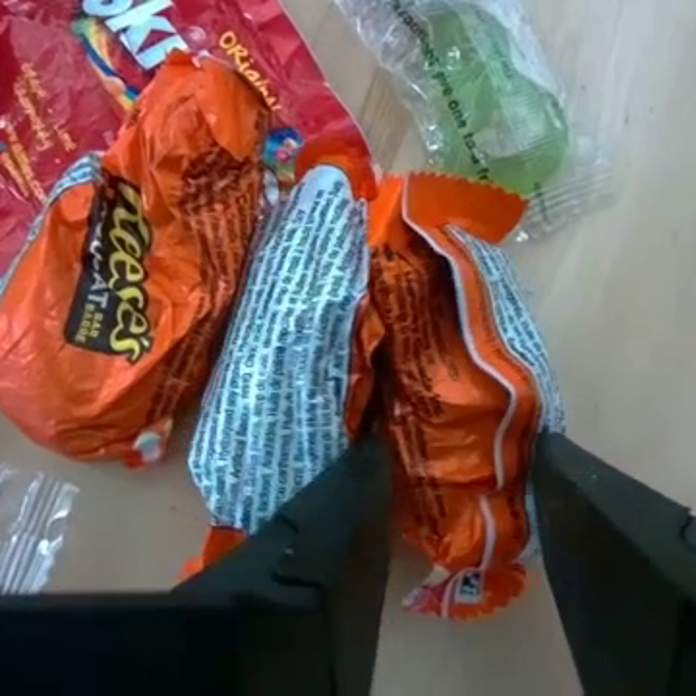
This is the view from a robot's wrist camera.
Q: The distance from the gripper fingertips to the orange candy packet at column 107, row 316 is what in cm? Number only.
A: 6.4
